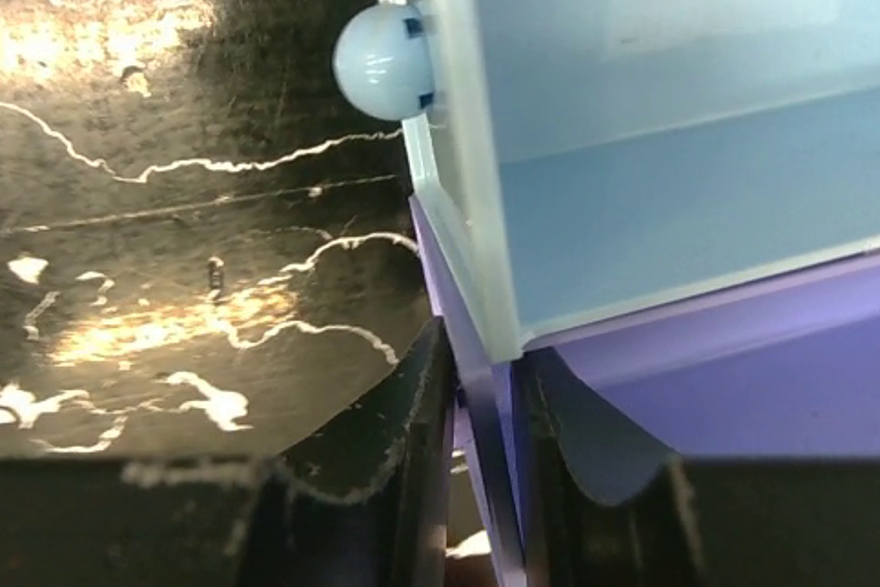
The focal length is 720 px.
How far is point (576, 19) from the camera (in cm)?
15.8
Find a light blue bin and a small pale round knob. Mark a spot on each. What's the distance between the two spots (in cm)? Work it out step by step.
Light blue bin: at (720, 31), depth ≈ 16.8 cm
Small pale round knob: at (383, 59), depth ≈ 11.1 cm
Difference across the image ≈ 7.4 cm
Depth difference = 16.8 - 11.1 = 5.7 cm
Total distance = √(difference across the image² + depth difference²) = √(7.4² + 5.7²) = 9.3 cm
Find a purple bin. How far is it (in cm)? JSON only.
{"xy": [811, 361], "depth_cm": 19.8}
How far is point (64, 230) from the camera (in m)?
0.154
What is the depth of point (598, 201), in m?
0.145
